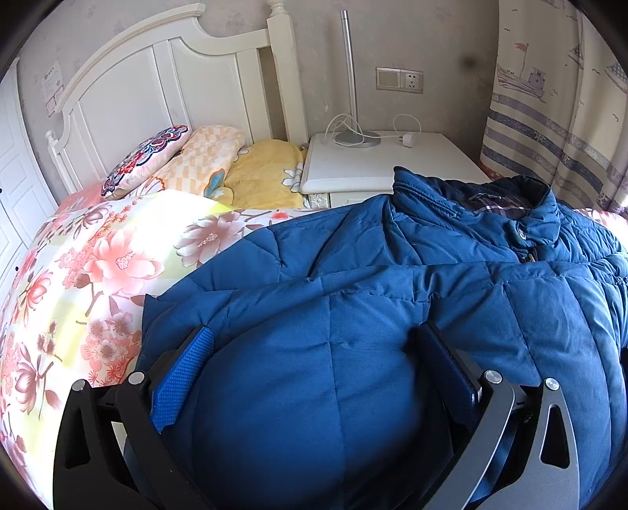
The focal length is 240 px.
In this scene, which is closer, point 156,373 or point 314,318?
point 156,373

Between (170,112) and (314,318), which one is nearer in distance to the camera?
(314,318)

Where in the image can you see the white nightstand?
(393,161)

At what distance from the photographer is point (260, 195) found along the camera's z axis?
1.940 feet

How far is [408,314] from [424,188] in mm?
117

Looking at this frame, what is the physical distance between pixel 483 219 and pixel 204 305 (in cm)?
20.6

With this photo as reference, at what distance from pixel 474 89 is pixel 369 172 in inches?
22.70

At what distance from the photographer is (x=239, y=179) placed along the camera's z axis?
0.611 metres

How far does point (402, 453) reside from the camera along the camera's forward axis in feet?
0.213

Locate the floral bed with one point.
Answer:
[97, 275]

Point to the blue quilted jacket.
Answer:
(393, 282)

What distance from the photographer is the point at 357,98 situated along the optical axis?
66.2 centimetres

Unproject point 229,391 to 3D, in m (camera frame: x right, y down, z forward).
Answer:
(-0.034, 0.053, 0.082)

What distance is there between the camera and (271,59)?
0.567 meters

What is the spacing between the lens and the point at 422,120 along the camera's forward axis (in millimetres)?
688

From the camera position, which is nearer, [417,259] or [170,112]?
[417,259]

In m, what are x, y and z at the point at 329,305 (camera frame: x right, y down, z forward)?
(0.007, 0.021, 0.111)

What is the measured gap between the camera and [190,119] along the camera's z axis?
706mm

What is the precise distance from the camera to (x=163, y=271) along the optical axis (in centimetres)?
19.1

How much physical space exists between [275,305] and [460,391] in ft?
0.301
